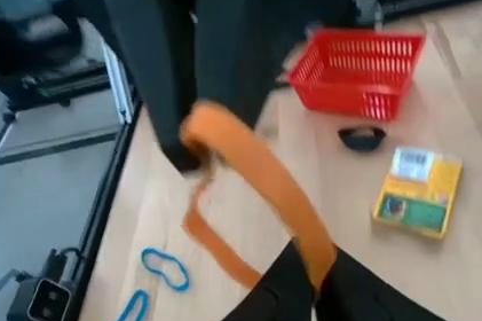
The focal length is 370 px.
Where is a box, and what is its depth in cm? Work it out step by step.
Pixel: (418, 190)
Edges: (385, 180), (454, 201)
Size in pixels = sqrt((454 - 385)^2 + (201 - 180)^2) = 72 px
True size ≈ 7.2 cm
Depth = focal length * true size / size in pixels = 370 * 7.2 / 72 = 37.0 cm
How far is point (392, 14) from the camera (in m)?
0.59
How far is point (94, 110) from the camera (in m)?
2.21
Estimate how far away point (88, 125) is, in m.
2.12
